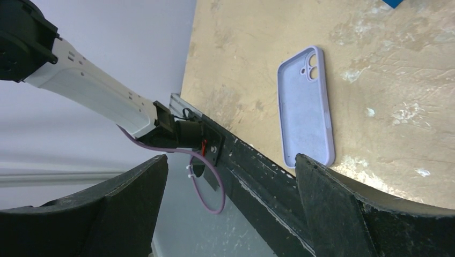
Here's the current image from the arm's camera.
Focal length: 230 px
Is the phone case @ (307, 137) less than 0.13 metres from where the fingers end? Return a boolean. false
